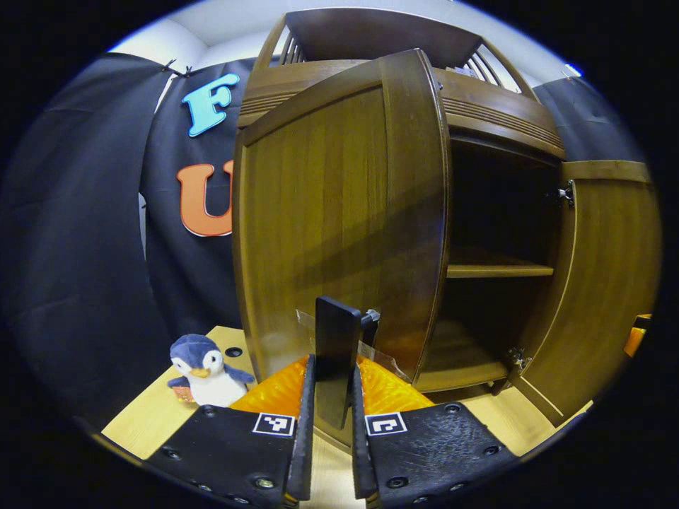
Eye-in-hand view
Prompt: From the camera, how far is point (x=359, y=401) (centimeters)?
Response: The depth is 7.8 centimeters.

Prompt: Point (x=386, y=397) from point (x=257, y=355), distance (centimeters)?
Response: They're about 32.7 centimeters apart.

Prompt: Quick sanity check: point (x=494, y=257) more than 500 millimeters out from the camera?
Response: no

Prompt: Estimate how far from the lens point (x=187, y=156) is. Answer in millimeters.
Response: I'd say 597 millimeters.

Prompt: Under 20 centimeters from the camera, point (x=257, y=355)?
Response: no

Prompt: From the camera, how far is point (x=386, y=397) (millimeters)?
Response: The camera is 81 millimeters from point (x=386, y=397).

